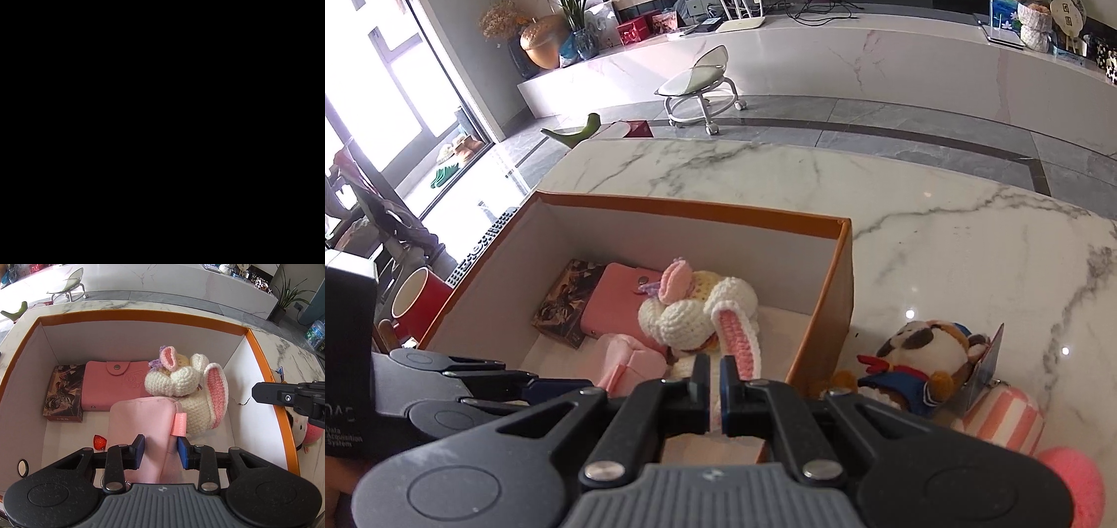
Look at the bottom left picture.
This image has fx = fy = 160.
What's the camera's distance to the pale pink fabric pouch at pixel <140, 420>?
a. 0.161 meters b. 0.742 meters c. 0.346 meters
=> a
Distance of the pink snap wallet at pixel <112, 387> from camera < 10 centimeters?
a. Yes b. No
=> b
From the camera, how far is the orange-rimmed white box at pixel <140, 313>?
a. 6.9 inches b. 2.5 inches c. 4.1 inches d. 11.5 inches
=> a
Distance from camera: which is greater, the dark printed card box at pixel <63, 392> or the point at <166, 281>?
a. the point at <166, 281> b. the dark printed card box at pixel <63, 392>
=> a
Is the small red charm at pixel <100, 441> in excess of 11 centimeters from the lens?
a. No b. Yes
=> b
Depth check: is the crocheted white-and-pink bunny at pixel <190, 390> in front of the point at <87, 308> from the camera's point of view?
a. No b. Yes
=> b
